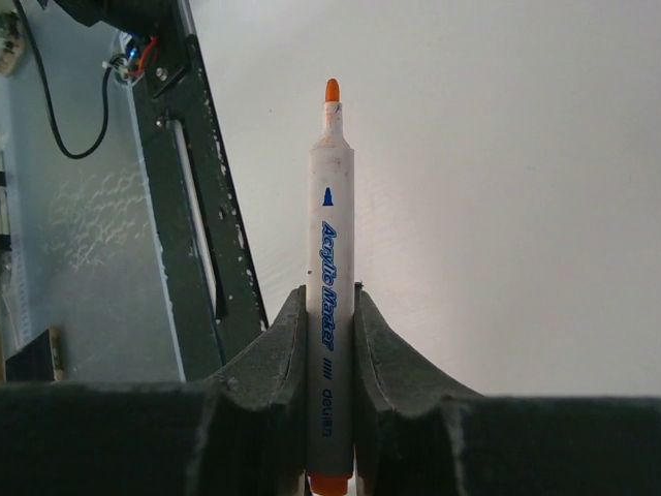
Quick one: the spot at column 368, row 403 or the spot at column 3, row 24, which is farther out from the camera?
The spot at column 3, row 24
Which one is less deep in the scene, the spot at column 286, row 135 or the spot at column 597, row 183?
The spot at column 597, row 183
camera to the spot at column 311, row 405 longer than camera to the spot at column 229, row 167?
No
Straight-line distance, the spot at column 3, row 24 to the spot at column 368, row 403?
Roughly 96 cm
